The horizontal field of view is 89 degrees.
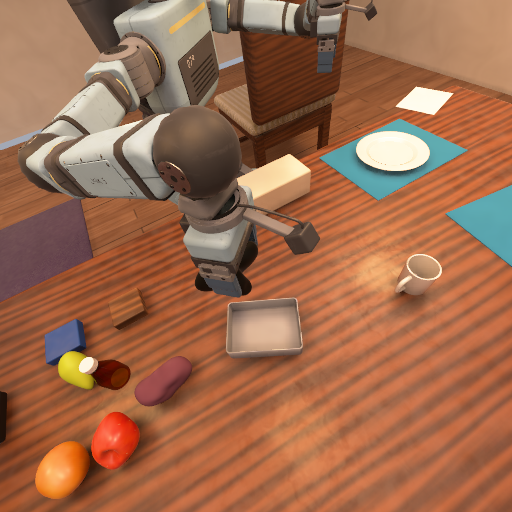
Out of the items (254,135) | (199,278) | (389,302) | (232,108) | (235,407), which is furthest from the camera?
(232,108)

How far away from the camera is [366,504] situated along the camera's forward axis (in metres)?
0.469

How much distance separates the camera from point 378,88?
2.927 m

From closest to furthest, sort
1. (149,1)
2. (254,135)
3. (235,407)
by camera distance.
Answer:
(235,407)
(149,1)
(254,135)

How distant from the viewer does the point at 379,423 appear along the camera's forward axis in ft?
1.756

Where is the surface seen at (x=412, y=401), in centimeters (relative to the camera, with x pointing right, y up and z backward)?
(32.9, -30.6, -55.0)

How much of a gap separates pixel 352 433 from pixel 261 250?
1.691 ft

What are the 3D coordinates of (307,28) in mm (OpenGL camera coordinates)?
(181, 798, -917)

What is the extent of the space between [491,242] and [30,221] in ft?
10.156

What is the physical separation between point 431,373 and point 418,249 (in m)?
0.345

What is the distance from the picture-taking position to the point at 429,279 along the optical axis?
2.006ft

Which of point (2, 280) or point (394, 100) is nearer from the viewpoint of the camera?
point (2, 280)

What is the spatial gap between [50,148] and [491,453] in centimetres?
90.2

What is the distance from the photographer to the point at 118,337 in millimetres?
721

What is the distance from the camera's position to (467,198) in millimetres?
848

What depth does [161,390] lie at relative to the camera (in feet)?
1.890

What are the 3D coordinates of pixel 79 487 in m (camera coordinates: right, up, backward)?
(-0.363, -0.476, -0.537)

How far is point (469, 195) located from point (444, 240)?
227 mm

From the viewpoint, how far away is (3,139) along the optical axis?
3339 mm

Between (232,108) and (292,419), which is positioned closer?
(292,419)

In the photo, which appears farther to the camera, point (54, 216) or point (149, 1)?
point (54, 216)

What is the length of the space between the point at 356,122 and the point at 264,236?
234.1 centimetres

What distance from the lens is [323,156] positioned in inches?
42.00
